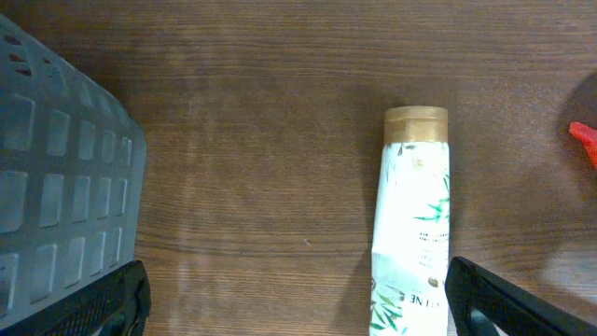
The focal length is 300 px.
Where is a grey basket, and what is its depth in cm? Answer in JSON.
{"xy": [73, 147], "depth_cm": 16.9}
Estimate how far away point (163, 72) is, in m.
0.29
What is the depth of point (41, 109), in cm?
14.4
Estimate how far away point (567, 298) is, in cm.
25.2
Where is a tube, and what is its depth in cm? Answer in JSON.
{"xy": [411, 233], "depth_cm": 23.9}
